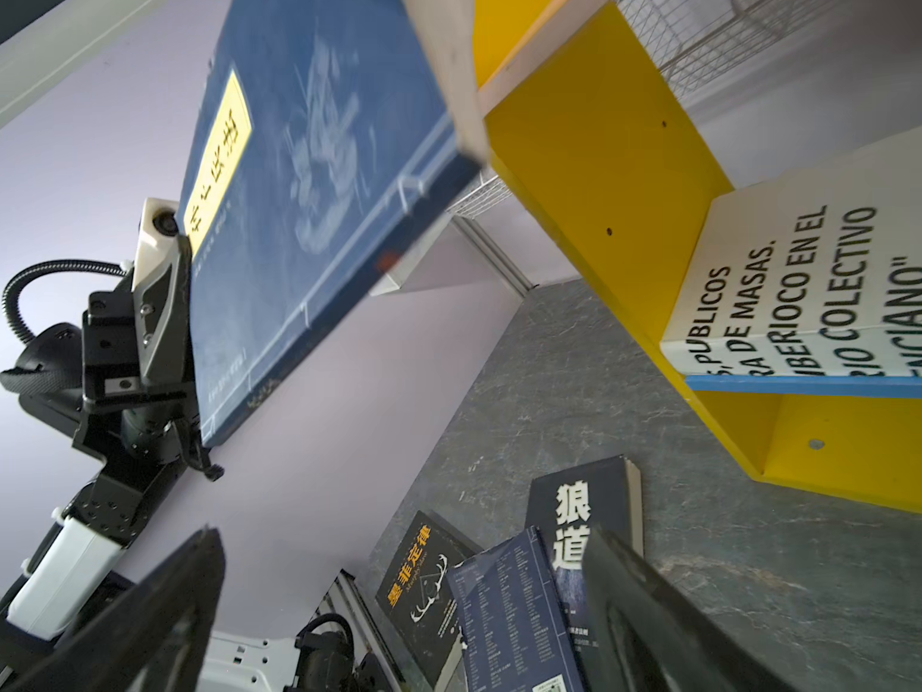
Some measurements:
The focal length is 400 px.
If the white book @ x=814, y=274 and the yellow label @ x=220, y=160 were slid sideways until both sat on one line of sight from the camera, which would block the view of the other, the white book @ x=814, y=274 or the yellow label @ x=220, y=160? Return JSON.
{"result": "the yellow label"}
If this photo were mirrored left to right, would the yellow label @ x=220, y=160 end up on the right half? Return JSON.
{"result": "yes"}
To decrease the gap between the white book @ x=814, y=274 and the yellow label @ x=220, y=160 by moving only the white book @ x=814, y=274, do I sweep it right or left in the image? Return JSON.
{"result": "left"}
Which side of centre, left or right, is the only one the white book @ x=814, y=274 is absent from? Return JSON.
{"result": "left"}
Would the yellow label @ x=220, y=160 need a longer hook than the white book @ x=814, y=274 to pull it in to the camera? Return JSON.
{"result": "no"}
